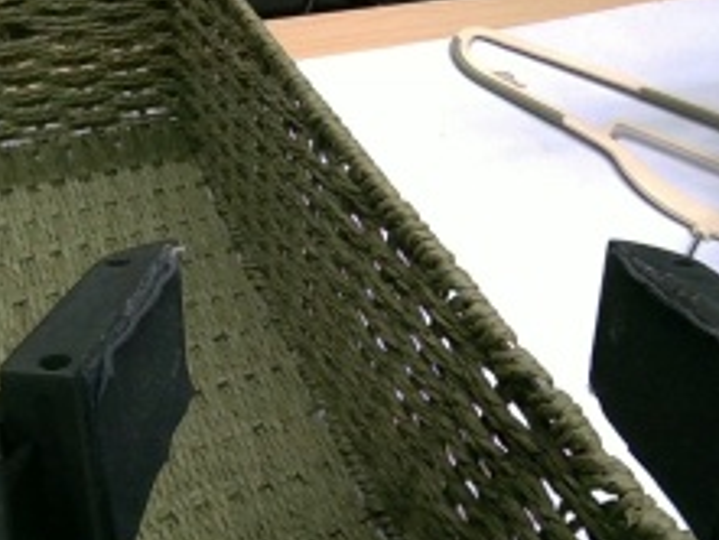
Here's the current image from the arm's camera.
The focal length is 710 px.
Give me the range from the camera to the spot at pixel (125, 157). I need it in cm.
37.7
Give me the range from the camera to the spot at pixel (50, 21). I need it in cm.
33.9
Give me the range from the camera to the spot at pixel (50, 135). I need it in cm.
37.6
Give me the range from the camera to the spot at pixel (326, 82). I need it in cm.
46.5
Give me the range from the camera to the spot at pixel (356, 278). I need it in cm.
22.0
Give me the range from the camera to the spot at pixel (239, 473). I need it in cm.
25.4
